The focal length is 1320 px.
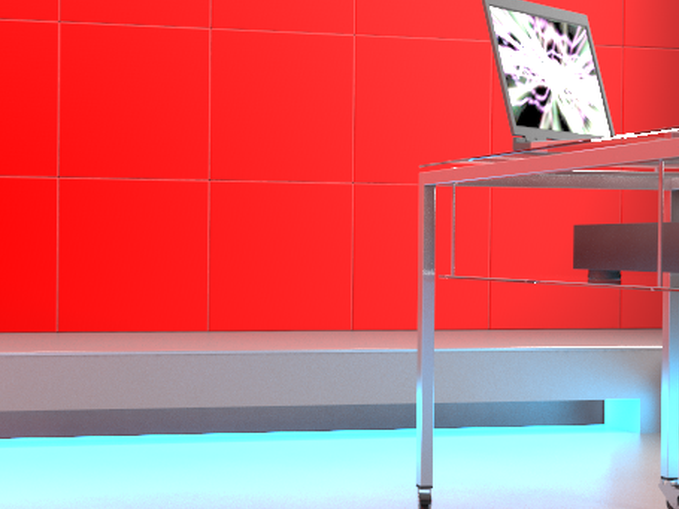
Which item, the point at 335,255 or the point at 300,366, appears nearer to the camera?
the point at 300,366

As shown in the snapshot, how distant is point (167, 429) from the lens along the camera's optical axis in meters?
3.70

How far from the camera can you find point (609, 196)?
15.8ft

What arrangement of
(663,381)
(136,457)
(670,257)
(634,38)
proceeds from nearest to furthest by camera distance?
(670,257)
(663,381)
(136,457)
(634,38)

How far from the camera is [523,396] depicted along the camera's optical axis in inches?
151

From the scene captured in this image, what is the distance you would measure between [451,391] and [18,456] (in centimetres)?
123

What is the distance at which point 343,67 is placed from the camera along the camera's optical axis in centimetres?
450

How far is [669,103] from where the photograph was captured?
4897mm

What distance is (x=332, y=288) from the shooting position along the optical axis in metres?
4.49

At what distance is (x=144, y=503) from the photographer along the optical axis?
8.83 ft

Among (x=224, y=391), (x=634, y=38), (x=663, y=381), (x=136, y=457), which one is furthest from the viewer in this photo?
(x=634, y=38)

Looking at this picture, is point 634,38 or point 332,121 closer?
point 332,121

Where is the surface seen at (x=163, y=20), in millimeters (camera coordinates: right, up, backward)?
(-574, 765, -4290)

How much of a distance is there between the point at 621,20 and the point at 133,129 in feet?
5.90

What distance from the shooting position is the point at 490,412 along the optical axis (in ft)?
13.2

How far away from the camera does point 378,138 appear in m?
4.54

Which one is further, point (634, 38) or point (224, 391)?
point (634, 38)

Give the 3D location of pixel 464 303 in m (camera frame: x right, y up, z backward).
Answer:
(0.43, -0.17, -4.65)

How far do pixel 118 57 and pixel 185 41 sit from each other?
0.23 m

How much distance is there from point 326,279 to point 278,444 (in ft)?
3.31

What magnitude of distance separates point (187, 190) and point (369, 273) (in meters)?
0.69

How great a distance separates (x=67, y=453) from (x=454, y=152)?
1897 mm

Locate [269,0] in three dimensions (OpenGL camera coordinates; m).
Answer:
(-0.23, 0.84, -4.41)
